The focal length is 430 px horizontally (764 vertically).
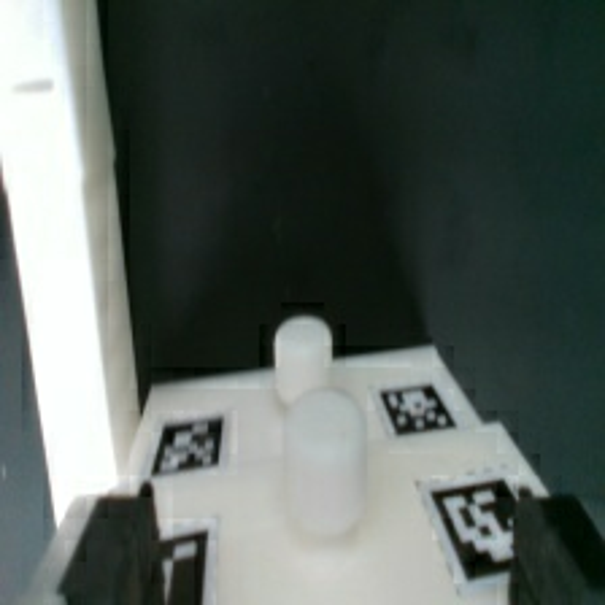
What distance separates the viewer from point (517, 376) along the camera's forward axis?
184mm

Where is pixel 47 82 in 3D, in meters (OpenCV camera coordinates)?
(-0.071, -0.033, 0.116)

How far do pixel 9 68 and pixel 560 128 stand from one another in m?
0.188

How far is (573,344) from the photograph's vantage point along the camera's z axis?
0.607 feet

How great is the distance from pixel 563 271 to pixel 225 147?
5.54 inches

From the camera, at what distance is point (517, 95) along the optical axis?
165 mm

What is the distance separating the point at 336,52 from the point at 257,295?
5.8 cm

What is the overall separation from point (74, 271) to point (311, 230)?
8.0 cm

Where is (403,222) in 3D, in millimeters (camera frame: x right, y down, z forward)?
(38, -17, 167)

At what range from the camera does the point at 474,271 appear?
17.4cm

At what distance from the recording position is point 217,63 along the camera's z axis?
0.491ft

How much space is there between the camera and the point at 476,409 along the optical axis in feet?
0.604

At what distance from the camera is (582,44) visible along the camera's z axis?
0.164 m

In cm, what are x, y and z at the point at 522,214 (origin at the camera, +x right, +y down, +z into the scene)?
(8.7, -1.9, 17.3)

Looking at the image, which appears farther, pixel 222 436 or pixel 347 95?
pixel 347 95

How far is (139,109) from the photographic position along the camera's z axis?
0.489ft

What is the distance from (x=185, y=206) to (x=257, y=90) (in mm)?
36

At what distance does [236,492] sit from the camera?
111 mm

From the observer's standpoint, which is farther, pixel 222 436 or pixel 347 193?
pixel 347 193
